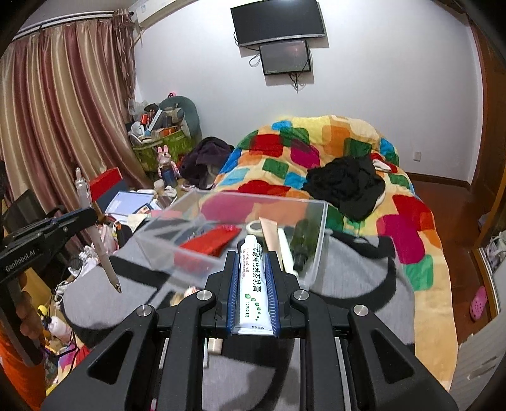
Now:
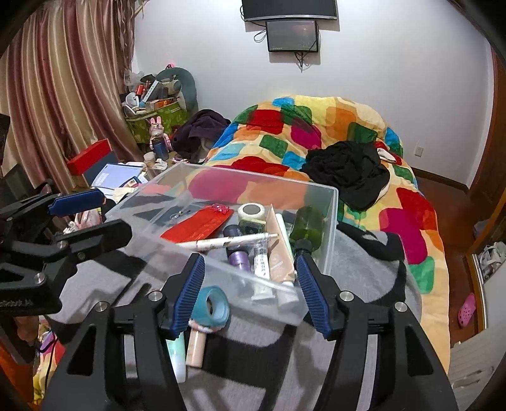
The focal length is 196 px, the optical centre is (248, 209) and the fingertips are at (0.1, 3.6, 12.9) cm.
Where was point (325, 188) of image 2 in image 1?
[319, 203]
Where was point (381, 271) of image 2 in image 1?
[373, 269]
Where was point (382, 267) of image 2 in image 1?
[374, 265]
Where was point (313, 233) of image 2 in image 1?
[309, 240]
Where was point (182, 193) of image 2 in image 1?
[197, 216]
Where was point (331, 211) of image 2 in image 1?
[321, 221]
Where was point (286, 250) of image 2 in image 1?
[287, 256]
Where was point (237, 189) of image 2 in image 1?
[244, 210]
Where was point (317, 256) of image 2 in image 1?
[313, 259]
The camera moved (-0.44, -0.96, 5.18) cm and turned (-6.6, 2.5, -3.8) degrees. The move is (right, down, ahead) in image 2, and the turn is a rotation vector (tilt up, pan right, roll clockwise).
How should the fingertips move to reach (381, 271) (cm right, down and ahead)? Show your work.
Match in image 1: (373, 269)
Lens distortion: too large to triangulate
Depth ≈ 19.6 cm
Right of the camera ≈ 16.8 cm
Down from the camera ≈ 7.8 cm
Offset = (right, down, depth) - fingertips = (16.8, 7.8, 19.6) - (0.1, 3.6, 12.9) = (16.7, 4.2, 6.7) cm
Is that point where the fingertips would close? no
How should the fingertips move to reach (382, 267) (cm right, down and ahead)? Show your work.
Match in image 1: (374, 265)
Lens distortion: too large to triangulate
Depth ≈ 20.0 cm
Right of the camera ≈ 17.2 cm
Down from the camera ≈ 7.4 cm
Offset = (right, down, depth) - fingertips = (17.2, 7.4, 20.0) - (0.1, 3.6, 12.9) = (17.1, 3.8, 7.1) cm
Is that point where the fingertips would close? no
